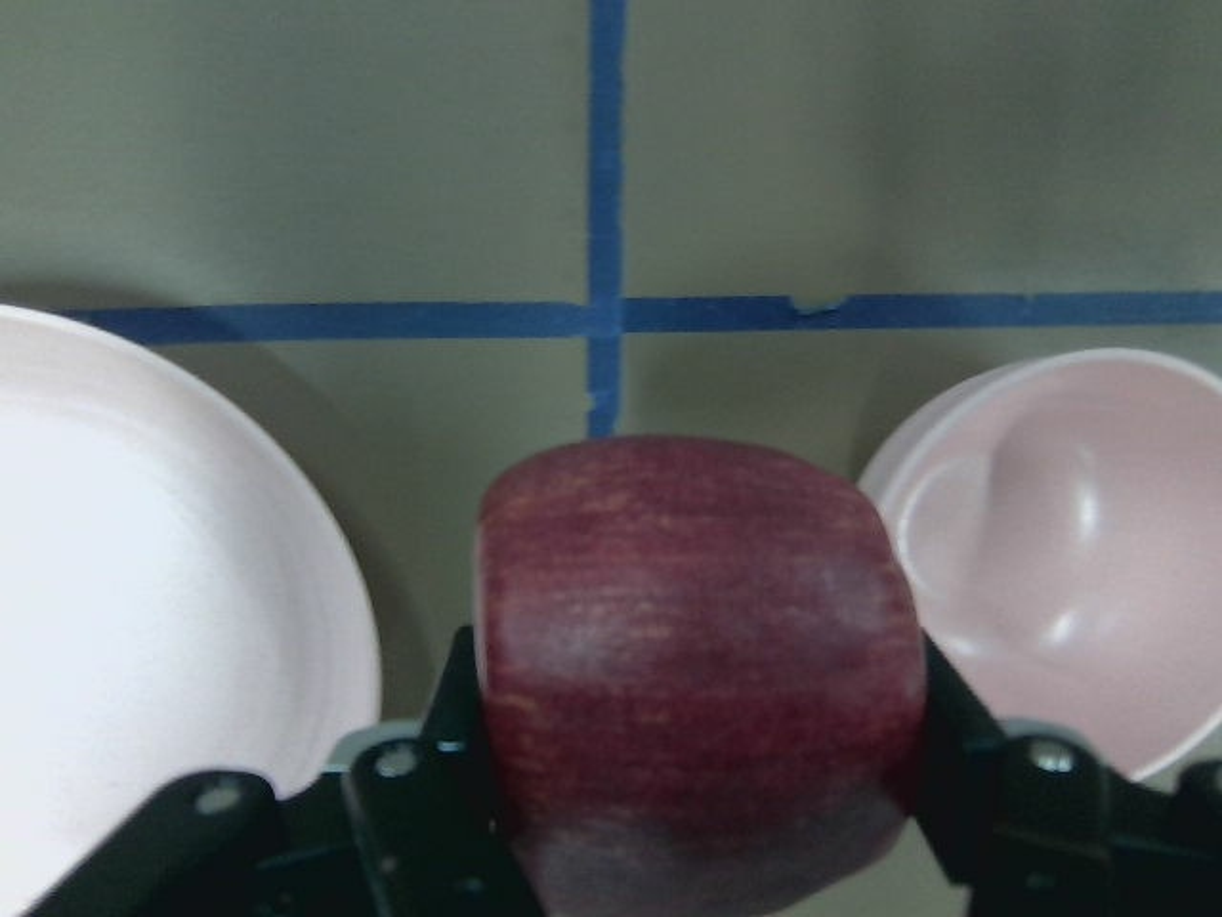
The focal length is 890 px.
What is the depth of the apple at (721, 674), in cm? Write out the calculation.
True size ≈ 6.3 cm
Edges: (482, 685), (923, 665)
Apparent size = √((923 - 482)² + (685 - 665)²) = 441 px
Distance = focal length · true size / apparent size = 890 · 6.3 / 441 = 12.7 cm
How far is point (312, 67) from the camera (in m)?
0.230
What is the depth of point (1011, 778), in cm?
10.4
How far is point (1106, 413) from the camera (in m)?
0.251
